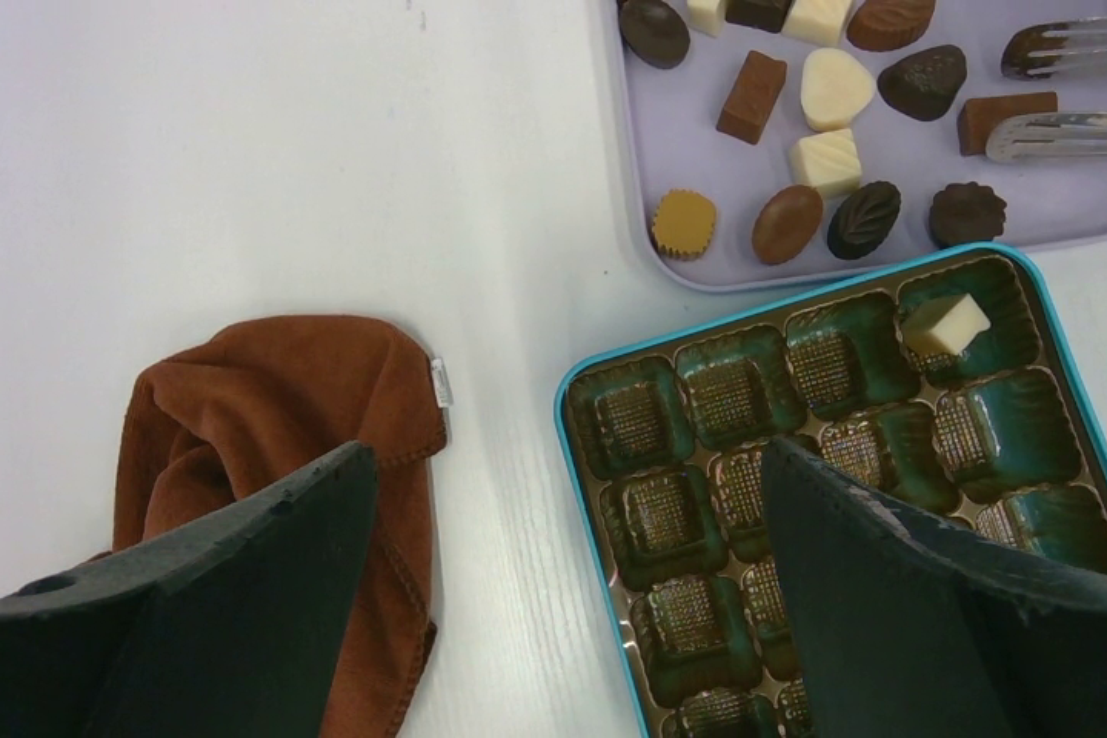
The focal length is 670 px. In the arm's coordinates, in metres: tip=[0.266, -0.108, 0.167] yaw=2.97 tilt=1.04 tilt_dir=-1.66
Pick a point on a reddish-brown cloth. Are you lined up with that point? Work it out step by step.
Reddish-brown cloth: pixel (294, 385)
Going straight down, the gripper lands at: (615, 462)
Gap right in the picture ≈ -0.155 m
Gap up in the picture ≈ 0.038 m
Picture right, in the arm's axes = (cos(yaw), sin(yaw)) = (cos(2.97), sin(2.97)) = (-0.985, 0.171)
Picture up, in the arm's axes = (-sin(yaw), cos(yaw)) = (-0.171, -0.985)
Move = gap right × picture right + gap up × picture up = -0.155 × (-0.985, 0.171) + 0.038 × (-0.171, -0.985) = (0.146, -0.064) m
Goal = tip + move = (0.266, -0.108) + (0.146, -0.064) = (0.412, -0.172) m
Distance to move = √(0.146² + (-0.064)²) = 0.159 m
Lined up (within 0.02 m)? 0.159 ≥ 0.02, so no
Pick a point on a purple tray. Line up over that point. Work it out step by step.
Purple tray: pixel (1078, 203)
Going straight down, the gripper lands at: (615, 462)
Gap right in the picture ≈ 0.200 m
Gap up in the picture ≈ 0.109 m
Picture right, in the arm's axes = (cos(yaw), sin(yaw)) = (cos(2.97), sin(2.97)) = (-0.985, 0.171)
Picture up, in the arm's axes = (-sin(yaw), cos(yaw)) = (-0.171, -0.985)
Move = gap right × picture right + gap up × picture up = 0.200 × (-0.985, 0.171) + 0.109 × (-0.171, -0.985) = (-0.216, -0.073) m
Goal = tip + move = (0.266, -0.108) + (-0.216, -0.073) = (0.050, -0.181) m
Distance to move = √((-0.216)² + (-0.073)²) = 0.228 m
Lined up before moving (within 0.02 m)? 0.228 ≥ 0.02, so no
